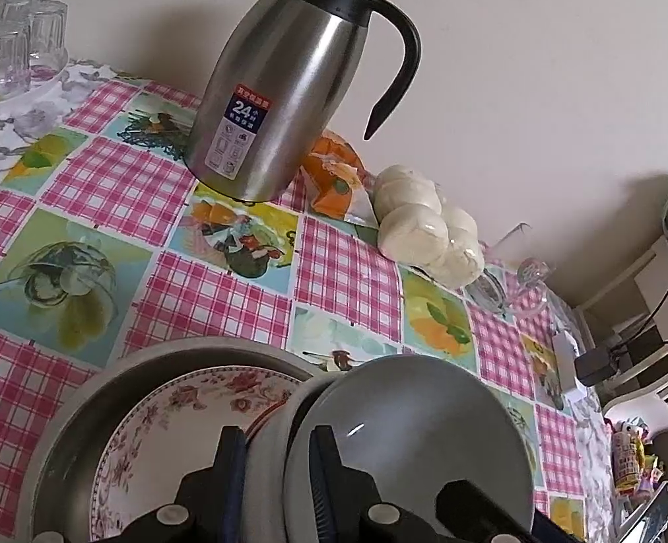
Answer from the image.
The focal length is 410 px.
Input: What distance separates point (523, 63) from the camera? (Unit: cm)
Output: Approx. 49.0 centimetres.
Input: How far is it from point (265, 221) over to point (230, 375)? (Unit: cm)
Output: Approx. 21.8 centimetres.
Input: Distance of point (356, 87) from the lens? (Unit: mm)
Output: Approx. 525 millimetres.
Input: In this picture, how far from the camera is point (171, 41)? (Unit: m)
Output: Approx. 0.459 metres.
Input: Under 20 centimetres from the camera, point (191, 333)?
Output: No.
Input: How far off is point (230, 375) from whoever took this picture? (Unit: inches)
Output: Approx. 8.6 inches.
